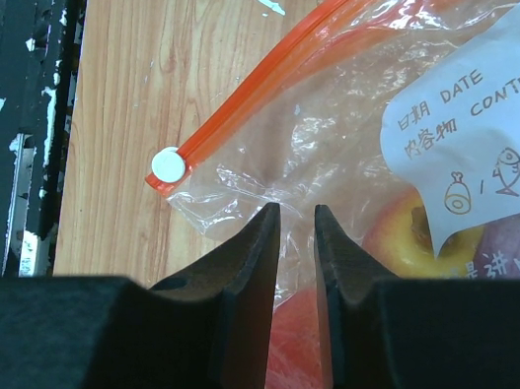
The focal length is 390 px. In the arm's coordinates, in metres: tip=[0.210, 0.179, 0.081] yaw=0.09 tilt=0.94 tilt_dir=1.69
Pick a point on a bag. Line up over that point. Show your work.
Bag: pixel (457, 78)
Going straight down, the gripper lands at: (306, 208)
Offset right in the picture ≈ 0.049 m
Offset up in the picture ≈ 0.042 m
Picture right, in the arm's axes = (cos(yaw), sin(yaw)) = (cos(0.09), sin(0.09)) = (0.996, 0.090)
Picture up, in the arm's axes = (-sin(yaw), cos(yaw)) = (-0.090, 0.996)
Move = offset right × picture right + offset up × picture up = 0.049 × (0.996, 0.090) + 0.042 × (-0.090, 0.996) = (0.045, 0.046) m
Target = tip + move = (0.210, 0.179) + (0.045, 0.046) = (0.255, 0.225) m
Length of the move = √(0.045² + 0.046²) = 0.064 m
Lined up before moving (within 0.02 m)? 0.064 ≥ 0.02, so no
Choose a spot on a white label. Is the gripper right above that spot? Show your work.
White label: pixel (516, 125)
Going straight down, the gripper lands at: (306, 208)
Offset right in the picture ≈ 0.061 m
Offset up in the picture ≈ 0.027 m
Picture right, in the arm's axes = (cos(yaw), sin(yaw)) = (cos(0.09), sin(0.09)) = (0.996, 0.090)
Picture up, in the arm's axes = (-sin(yaw), cos(yaw)) = (-0.090, 0.996)
Move = offset right × picture right + offset up × picture up = 0.061 × (0.996, 0.090) + 0.027 × (-0.090, 0.996) = (0.058, 0.032) m
Target = tip + move = (0.210, 0.179) + (0.058, 0.032) = (0.268, 0.211) m
Length of the move = √(0.058² + 0.032²) = 0.066 m
Lined up (within 0.02 m)? 0.066 ≥ 0.02, so no
